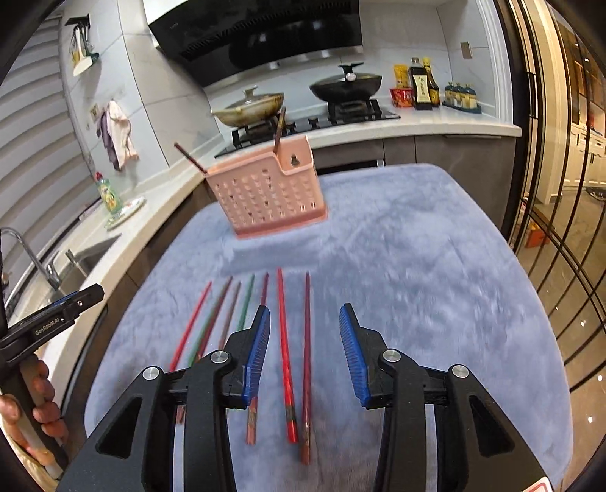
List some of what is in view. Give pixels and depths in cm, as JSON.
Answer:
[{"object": "dark red chopstick", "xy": [307, 352], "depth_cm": 23.5}, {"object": "pink perforated holder", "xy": [265, 193], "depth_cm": 38.1}]

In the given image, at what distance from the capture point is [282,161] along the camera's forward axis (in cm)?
39.8

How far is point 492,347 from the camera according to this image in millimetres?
166

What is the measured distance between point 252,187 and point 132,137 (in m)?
0.806

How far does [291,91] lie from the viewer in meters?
1.065

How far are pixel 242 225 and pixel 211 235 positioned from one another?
0.116m

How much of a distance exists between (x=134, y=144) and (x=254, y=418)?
3.470ft

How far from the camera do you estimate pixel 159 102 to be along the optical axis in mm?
695

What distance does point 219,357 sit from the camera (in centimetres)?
7.4

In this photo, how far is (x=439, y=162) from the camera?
2.373 feet

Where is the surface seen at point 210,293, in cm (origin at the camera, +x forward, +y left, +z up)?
(35.0, 15.1, -6.3)

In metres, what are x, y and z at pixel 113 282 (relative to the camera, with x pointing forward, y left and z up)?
(0.398, 0.432, -0.064)

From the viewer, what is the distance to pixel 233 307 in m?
0.315

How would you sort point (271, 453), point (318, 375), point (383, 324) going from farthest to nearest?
point (383, 324)
point (318, 375)
point (271, 453)

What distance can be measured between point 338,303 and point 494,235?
0.266 metres

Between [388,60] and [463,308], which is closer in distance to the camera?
[463,308]

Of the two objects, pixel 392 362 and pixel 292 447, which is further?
pixel 292 447

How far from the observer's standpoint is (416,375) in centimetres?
6.4
